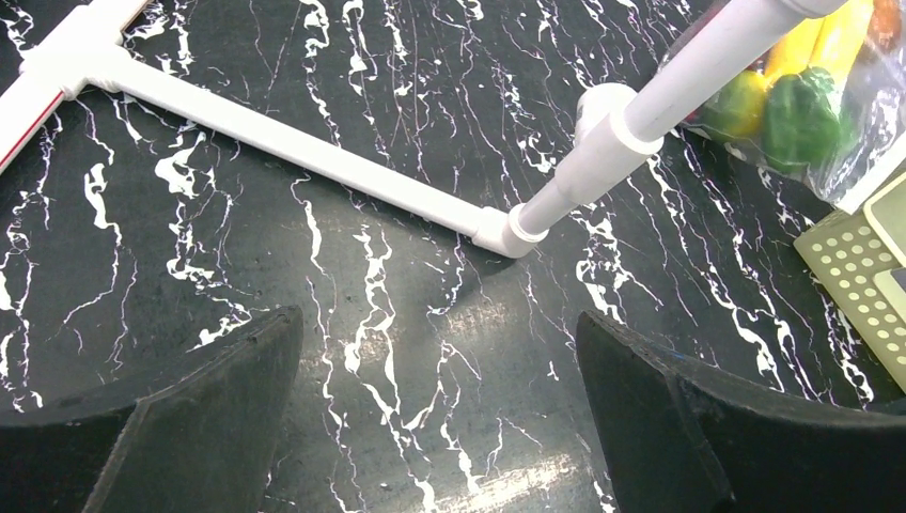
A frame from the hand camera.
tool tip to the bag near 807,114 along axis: 0.28 meters
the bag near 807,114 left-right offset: 0.33 meters to the right
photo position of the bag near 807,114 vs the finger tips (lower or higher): higher
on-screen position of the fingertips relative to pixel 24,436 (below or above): above
